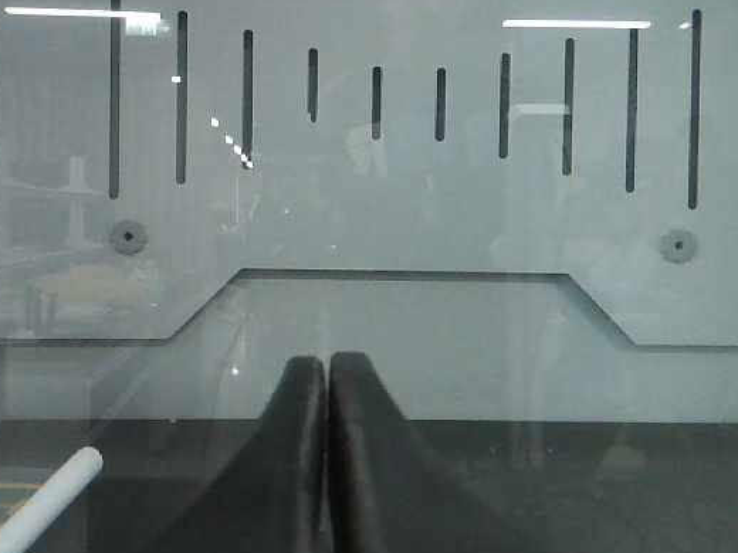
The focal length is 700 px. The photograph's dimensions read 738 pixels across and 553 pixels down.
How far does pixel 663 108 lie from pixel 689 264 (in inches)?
9.61

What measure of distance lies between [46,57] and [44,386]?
0.498m

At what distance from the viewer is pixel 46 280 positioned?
1017 mm

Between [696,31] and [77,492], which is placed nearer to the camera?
[77,492]

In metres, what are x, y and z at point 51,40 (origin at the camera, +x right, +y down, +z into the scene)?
(-0.466, -0.348, 0.979)

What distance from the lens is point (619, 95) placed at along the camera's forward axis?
1075 mm

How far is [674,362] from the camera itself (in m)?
1.144

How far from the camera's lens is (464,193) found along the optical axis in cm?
106.6

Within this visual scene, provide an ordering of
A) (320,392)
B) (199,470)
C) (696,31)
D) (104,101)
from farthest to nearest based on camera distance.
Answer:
(696,31) > (104,101) > (199,470) > (320,392)

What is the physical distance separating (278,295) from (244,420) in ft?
0.655

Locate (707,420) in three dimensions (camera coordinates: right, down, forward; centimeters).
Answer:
(53.4, 22.6, 116.2)

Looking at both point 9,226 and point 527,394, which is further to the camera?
point 527,394

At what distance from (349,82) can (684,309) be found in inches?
24.65

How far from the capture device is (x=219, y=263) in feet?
3.412

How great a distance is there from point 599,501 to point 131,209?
736 mm

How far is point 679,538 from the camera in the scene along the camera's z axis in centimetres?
76.2

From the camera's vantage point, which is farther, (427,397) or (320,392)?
(427,397)

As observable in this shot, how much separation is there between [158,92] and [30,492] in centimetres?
56.5

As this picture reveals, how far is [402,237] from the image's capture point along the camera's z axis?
106.4 centimetres

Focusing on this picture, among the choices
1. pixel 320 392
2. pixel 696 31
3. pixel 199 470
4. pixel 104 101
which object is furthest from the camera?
pixel 696 31

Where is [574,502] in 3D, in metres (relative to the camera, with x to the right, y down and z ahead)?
(0.234, 0.258, 0.839)

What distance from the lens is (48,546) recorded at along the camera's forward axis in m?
0.683

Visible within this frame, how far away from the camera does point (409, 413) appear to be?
43.94 inches
